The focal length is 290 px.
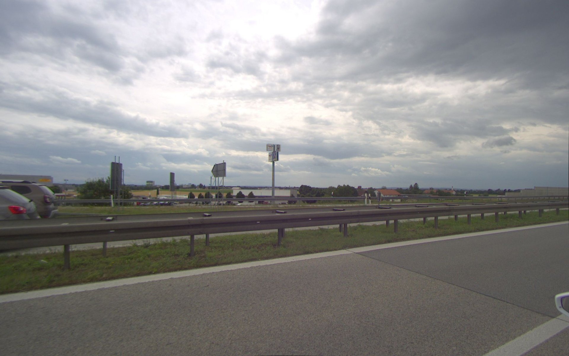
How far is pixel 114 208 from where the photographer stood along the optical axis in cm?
704

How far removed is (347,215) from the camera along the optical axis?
295 inches

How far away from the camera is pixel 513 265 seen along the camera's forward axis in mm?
5265

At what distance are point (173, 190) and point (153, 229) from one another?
29122mm

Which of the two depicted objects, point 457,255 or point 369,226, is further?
point 369,226

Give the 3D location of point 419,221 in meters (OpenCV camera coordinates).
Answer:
(4.84, 1.44, 10.59)

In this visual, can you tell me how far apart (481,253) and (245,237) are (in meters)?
5.36

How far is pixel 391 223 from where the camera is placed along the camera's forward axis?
961 cm

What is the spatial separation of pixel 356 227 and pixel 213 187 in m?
15.2

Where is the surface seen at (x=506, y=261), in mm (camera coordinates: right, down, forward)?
(4193, 1490, 5554)

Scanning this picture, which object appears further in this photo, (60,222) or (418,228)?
(418,228)

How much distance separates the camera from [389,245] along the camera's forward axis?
6.68 m

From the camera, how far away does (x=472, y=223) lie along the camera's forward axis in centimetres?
1021

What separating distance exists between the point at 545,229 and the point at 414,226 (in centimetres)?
444

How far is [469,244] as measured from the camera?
7.06m

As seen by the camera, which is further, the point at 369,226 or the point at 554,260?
the point at 369,226

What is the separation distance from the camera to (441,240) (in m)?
7.48

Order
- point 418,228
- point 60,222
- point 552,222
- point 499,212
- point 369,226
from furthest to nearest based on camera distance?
1. point 499,212
2. point 552,222
3. point 369,226
4. point 418,228
5. point 60,222

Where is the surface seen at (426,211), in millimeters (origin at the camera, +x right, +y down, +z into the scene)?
(4392, 939, 9131)

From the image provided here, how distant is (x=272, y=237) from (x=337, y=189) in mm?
43549

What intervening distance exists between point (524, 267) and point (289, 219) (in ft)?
14.6

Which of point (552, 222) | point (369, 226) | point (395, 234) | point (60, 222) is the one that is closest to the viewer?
point (60, 222)

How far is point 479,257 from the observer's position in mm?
5785
